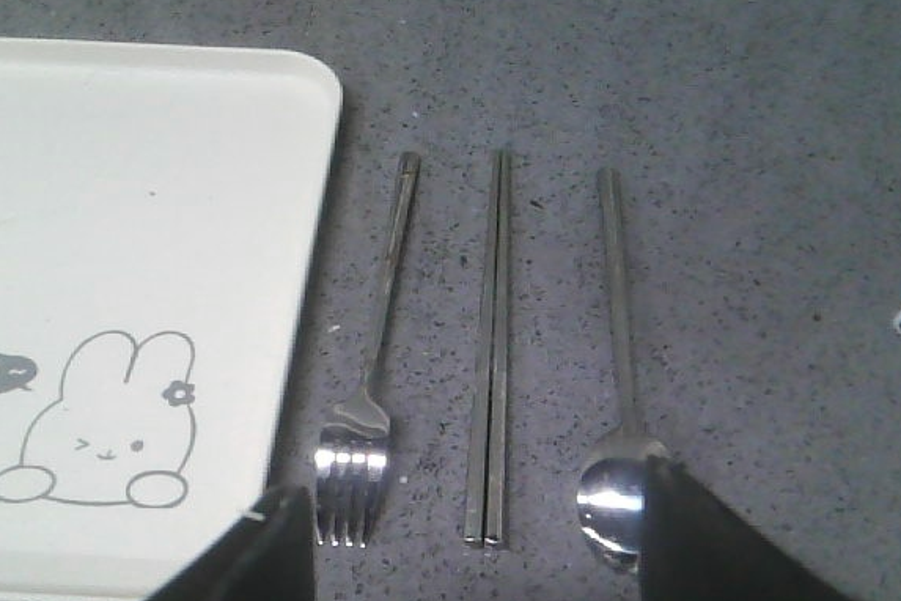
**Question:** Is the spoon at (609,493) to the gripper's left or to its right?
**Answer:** right

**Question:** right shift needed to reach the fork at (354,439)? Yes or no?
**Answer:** no

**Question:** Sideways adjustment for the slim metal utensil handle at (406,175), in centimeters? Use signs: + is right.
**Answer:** -3.3

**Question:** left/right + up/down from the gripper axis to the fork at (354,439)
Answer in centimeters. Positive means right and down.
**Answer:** (-4.5, 6.7)

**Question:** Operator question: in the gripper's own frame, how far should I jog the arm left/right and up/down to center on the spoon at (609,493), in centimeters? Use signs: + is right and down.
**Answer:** (4.6, 7.9)

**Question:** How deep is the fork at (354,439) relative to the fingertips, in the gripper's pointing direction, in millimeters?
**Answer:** 152

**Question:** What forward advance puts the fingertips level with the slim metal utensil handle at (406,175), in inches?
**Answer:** 10.2

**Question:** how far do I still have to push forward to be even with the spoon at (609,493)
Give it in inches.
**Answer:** 5.4

